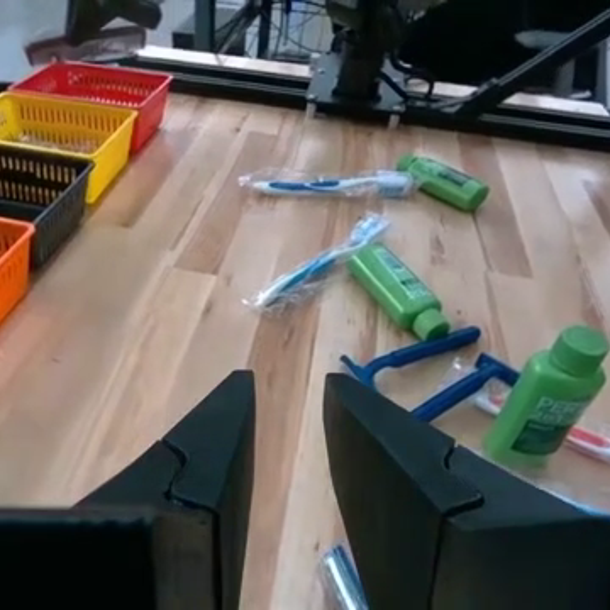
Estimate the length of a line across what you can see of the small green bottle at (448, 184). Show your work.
Physical size ≈ 10.2 cm
Edges: (398, 161), (484, 201)
Size in pixels = √((484 - 398)² + (201 - 161)²) = 95 px
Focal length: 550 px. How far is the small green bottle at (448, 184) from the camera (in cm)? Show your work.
Distance from the camera = focal length × physical size / size in pixels = 550 × 10.2 / 95 = 59.1 cm
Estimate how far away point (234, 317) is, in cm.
42.0
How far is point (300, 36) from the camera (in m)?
2.664
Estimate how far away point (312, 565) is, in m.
0.282
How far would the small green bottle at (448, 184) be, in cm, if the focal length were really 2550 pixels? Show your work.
Distance from the camera = focal length × physical size / size in pixels = 2550 × 10.2 / 95 = 273.8 cm
